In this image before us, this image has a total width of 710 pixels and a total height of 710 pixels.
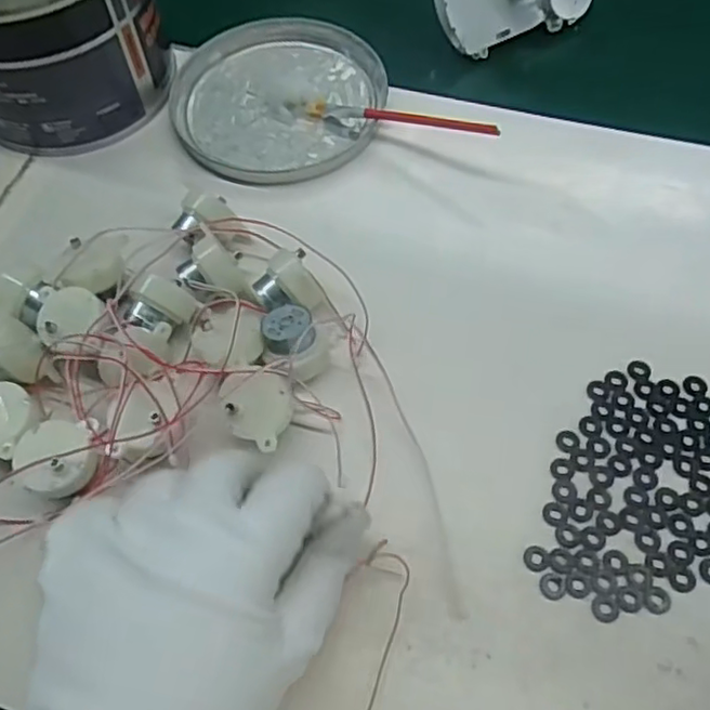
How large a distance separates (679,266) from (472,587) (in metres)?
0.200

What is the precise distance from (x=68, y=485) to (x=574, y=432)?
0.732 ft

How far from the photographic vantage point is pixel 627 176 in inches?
15.22

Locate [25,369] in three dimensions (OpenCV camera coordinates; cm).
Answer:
(-15.5, 0.7, 31.9)

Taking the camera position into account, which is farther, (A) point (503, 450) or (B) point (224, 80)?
(B) point (224, 80)

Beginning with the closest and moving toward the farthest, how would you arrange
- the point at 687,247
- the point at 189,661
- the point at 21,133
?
the point at 189,661 < the point at 687,247 < the point at 21,133

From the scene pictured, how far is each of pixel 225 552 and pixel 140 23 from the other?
311 mm

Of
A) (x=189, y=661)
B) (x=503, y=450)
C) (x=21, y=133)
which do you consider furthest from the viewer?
(x=21, y=133)

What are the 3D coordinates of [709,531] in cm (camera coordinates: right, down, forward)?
(14.9, 7.4, 28.8)

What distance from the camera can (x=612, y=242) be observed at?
0.369m

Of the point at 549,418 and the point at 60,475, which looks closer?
the point at 60,475

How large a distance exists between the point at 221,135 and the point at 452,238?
0.156 metres

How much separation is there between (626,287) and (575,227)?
0.045 metres

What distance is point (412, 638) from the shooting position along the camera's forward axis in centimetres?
26.9

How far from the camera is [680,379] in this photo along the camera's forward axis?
12.78 inches

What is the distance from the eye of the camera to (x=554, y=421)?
0.316 meters

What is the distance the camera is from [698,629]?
0.270 metres

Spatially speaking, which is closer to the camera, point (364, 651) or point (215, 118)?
point (364, 651)

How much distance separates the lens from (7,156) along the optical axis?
0.416 meters

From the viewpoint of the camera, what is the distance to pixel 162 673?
0.204 meters

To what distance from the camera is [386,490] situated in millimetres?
301

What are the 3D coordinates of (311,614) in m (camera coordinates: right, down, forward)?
(-0.016, 0.093, 0.243)

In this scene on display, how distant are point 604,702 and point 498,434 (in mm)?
114
